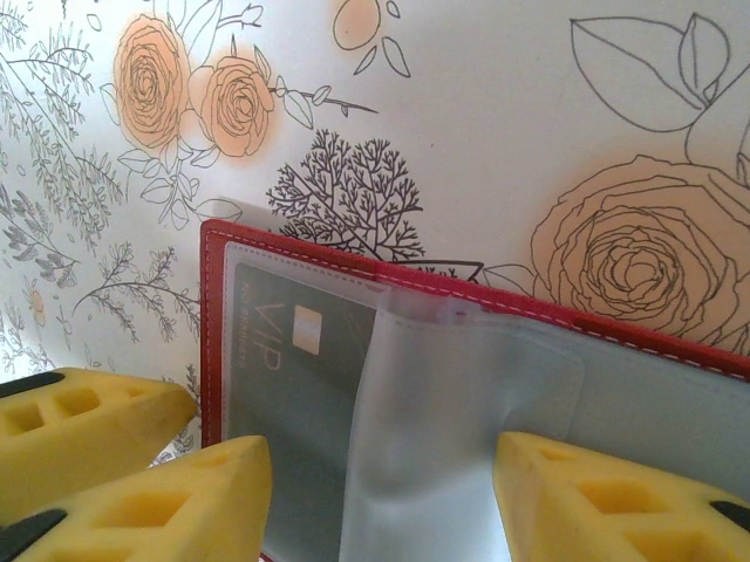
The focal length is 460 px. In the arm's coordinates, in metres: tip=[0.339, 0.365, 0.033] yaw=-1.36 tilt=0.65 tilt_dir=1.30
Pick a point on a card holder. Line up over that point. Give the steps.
Card holder: at (324, 338)
Where the gripper would land: (405, 437)
Error right in the image ≈ -0.023 m
Error up in the image ≈ 0.019 m
Image right, in the arm's axes = (cos(yaw), sin(yaw)) = (cos(-1.36), sin(-1.36)) = (0.209, -0.978)
Image up, in the arm's axes = (-sin(yaw), cos(yaw)) = (0.978, 0.209)
Move = error right × image right + error up × image up = -0.023 × (0.209, -0.978) + 0.019 × (0.978, 0.209) = (0.014, 0.026) m
Goal = tip + move = (0.339, 0.365) + (0.014, 0.026) = (0.353, 0.391) m
Distance to move = √(0.014² + 0.026²) = 0.030 m
Lined up to begin with (within 0.02 m)? 0.030 ≥ 0.02, so no
